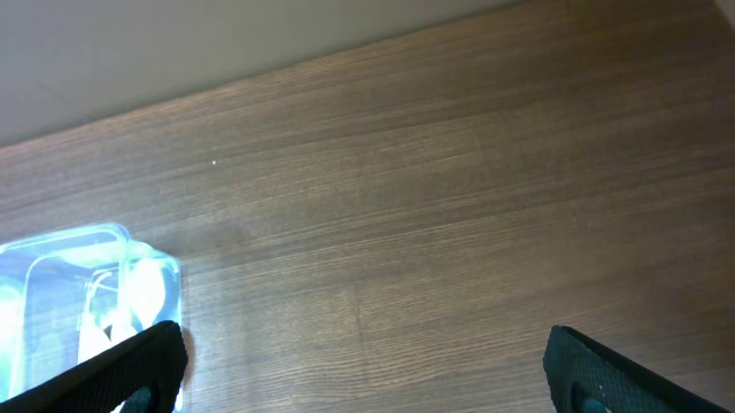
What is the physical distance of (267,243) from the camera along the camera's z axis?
1.320ft

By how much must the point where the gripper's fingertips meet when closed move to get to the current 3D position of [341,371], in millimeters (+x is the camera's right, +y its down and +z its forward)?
(-21, 124, 260)

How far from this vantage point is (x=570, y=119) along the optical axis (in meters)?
0.407

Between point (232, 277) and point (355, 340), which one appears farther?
point (232, 277)

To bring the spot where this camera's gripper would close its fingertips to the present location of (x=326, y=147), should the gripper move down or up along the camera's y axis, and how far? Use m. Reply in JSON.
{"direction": "up", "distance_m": 0.101}

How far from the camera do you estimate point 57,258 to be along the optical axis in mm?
358

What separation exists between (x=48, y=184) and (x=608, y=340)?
2.107 ft

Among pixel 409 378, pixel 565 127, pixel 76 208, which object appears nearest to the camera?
pixel 409 378

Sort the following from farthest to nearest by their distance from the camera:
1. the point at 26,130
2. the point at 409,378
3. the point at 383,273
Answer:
the point at 26,130 > the point at 383,273 > the point at 409,378

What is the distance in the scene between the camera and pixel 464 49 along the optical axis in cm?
45.0

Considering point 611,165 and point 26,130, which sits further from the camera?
point 26,130

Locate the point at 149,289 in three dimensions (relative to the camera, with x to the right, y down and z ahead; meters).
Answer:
(-0.222, 0.088, 0.384)

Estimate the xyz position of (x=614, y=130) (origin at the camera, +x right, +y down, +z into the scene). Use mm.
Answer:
(270, -81, 397)

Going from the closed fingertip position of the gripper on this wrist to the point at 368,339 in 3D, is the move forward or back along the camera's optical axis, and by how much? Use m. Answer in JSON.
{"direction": "forward", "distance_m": 0.267}

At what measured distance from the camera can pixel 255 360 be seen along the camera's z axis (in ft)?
1.202

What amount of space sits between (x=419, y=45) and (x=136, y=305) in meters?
0.435

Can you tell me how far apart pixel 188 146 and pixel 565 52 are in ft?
1.516

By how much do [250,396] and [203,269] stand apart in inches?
5.48

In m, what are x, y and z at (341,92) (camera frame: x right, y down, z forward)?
(-0.027, -0.136, 0.450)

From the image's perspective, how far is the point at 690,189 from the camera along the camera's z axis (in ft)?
1.211

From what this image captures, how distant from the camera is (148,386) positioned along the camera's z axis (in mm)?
80

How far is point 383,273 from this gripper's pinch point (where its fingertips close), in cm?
28.7

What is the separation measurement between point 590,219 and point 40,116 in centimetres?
64.9

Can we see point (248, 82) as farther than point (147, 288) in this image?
Yes

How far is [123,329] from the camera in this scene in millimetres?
378

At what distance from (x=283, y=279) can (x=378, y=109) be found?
0.723ft

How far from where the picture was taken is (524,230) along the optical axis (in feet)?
1.234
